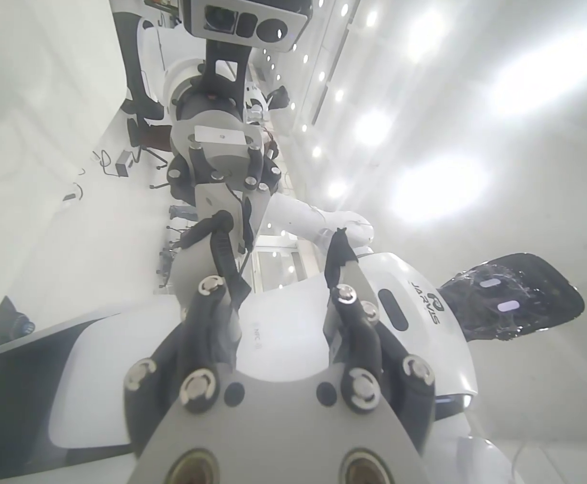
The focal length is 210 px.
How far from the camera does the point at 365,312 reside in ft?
0.275

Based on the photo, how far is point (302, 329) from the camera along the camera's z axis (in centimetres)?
32.5

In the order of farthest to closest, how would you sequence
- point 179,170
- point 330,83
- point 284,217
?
point 330,83
point 284,217
point 179,170

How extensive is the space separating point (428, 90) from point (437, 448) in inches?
189.81

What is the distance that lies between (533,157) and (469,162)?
0.641 metres

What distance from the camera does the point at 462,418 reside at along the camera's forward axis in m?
0.352

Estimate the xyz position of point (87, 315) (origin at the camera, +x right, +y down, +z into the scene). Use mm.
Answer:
(-359, 127, 357)

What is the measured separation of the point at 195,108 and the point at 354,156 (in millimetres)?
5290

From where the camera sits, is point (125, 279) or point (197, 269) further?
point (125, 279)

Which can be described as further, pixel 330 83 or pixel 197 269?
pixel 330 83

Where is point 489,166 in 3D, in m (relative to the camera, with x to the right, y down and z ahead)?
(2.774, -1.081, 3.157)

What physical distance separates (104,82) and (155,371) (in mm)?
536

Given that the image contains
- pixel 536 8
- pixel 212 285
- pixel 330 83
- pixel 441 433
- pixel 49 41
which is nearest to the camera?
pixel 212 285

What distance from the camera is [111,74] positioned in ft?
1.279

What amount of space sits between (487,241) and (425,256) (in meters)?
0.855

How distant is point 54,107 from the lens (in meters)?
0.256

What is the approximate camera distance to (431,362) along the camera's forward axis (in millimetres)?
315

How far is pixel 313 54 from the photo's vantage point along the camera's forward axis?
534.3 cm

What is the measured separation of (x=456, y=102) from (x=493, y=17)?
0.995 meters

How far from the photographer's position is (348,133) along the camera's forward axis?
4995 mm

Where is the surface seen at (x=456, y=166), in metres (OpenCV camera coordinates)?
(2.539, -1.181, 3.450)

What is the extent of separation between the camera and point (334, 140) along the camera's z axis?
5.365m

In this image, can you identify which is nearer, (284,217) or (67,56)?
(67,56)
